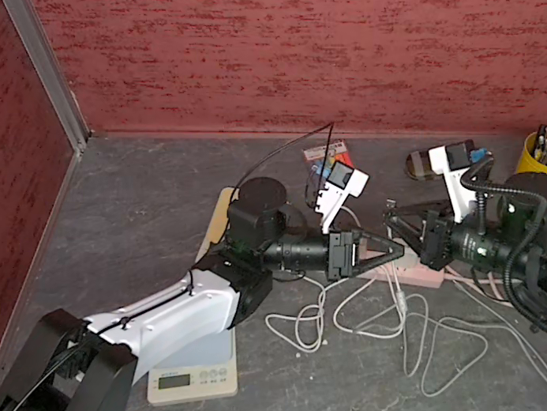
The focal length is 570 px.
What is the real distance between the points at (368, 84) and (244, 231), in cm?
59.1
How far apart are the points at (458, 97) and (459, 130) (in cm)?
10.8
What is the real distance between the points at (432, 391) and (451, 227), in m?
0.349
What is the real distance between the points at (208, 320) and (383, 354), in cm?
40.9
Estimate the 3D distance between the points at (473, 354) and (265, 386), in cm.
33.8
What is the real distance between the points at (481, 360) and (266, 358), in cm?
34.3
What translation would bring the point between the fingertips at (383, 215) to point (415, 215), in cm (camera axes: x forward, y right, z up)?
-4.8, 3.4, 0.2
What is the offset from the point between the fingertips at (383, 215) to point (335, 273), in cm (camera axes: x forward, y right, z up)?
-4.3, -6.3, -6.8
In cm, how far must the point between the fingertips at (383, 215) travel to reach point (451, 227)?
10.4
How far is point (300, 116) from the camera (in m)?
1.232
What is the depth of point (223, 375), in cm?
88.2
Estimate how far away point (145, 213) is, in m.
1.105
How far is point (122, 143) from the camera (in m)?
1.229
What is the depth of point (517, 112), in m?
1.216
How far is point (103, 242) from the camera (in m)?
1.066
